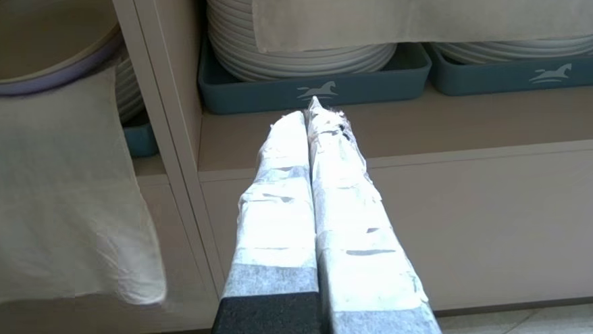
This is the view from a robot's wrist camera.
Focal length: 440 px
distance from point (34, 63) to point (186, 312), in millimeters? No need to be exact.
379 millimetres

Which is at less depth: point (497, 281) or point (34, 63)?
Point (34, 63)

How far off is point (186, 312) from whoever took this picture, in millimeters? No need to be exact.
611 millimetres

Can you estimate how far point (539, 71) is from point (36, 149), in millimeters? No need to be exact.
523 millimetres

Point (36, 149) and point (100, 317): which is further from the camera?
Point (100, 317)

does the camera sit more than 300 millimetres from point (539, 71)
Yes

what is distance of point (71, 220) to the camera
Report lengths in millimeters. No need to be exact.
433 millimetres

